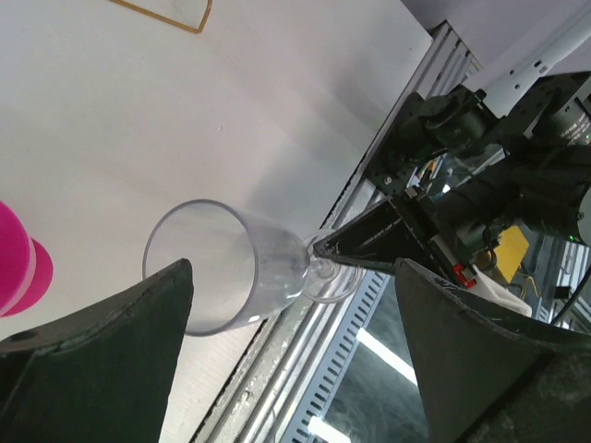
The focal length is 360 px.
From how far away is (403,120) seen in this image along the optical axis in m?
0.575

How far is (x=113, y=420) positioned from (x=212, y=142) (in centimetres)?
37.6

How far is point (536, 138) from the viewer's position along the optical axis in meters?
0.310

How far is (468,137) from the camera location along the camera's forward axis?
1.491ft

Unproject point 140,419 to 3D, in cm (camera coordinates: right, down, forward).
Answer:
(-4.4, 5.5, 9.9)

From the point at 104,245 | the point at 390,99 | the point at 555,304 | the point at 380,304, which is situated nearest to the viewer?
the point at 104,245

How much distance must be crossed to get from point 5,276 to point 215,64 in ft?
1.147

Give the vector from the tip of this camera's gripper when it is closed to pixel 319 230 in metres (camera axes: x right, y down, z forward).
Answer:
(0.031, -0.008, 0.326)

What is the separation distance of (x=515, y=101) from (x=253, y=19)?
0.354 meters

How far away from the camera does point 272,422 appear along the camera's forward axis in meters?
0.404

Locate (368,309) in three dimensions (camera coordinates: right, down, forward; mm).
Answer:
(97, 120, 494)

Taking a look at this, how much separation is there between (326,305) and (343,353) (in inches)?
2.65

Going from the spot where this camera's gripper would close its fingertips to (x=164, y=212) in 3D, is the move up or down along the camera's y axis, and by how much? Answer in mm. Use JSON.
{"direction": "up", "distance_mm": 29}

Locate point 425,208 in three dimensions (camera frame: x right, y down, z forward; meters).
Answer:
(0.106, -0.012, 0.298)

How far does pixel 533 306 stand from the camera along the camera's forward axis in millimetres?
678

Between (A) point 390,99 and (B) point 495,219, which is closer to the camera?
(B) point 495,219

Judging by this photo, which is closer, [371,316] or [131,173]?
[131,173]

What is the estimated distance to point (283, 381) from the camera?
0.418m

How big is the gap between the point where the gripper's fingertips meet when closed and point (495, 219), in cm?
23.4

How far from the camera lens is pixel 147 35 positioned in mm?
412

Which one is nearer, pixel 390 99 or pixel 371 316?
pixel 371 316

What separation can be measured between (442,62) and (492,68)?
26.5 centimetres

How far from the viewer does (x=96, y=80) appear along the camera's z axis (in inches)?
14.84

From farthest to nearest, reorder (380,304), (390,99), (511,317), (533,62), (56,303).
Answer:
(390,99)
(380,304)
(533,62)
(56,303)
(511,317)

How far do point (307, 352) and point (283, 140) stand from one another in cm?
27.1

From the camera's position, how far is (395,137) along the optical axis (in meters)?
0.551

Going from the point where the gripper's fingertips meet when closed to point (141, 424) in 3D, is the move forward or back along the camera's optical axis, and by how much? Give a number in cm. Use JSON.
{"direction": "back", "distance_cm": 5.0}
